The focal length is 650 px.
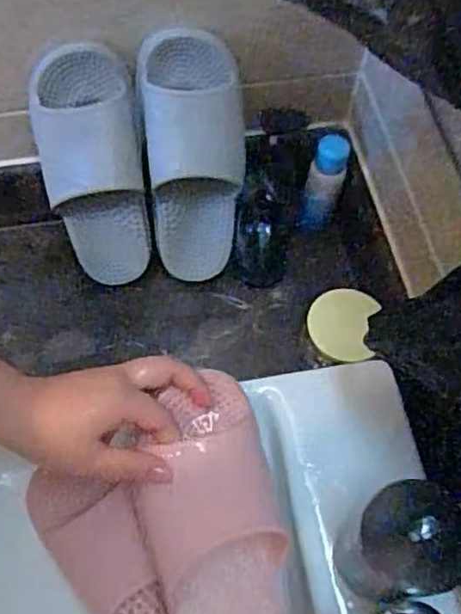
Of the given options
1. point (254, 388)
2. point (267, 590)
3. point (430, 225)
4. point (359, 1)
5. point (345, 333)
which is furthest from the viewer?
point (430, 225)

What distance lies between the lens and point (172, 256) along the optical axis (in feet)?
2.451

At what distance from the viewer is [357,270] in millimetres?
759

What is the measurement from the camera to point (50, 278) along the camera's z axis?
792mm

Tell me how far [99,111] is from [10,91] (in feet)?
0.305

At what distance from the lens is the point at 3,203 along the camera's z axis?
76.3 cm

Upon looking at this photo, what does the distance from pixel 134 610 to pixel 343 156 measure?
0.519 m

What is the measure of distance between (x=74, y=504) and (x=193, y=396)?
14.7 centimetres

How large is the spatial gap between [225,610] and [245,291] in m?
0.391

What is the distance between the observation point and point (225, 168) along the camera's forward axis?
661mm

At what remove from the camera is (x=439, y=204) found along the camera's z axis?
72.9cm

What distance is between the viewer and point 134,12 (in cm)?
60.9

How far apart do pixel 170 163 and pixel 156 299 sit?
0.191 metres

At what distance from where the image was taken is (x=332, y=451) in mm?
573

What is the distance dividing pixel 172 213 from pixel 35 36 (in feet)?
0.698

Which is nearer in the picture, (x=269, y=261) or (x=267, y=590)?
(x=267, y=590)

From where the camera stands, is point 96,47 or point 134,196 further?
point 134,196

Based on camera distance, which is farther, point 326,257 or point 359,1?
point 326,257

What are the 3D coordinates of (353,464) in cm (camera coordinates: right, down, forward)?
(10.8, 13.8, 56.2)

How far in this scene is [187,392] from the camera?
1.631 feet

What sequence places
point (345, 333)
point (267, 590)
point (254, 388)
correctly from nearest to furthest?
1. point (267, 590)
2. point (254, 388)
3. point (345, 333)

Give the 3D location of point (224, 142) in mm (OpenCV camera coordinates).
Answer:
(-6, -165, 659)

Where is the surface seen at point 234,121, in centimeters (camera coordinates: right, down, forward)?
(0.4, -18.8, 66.6)
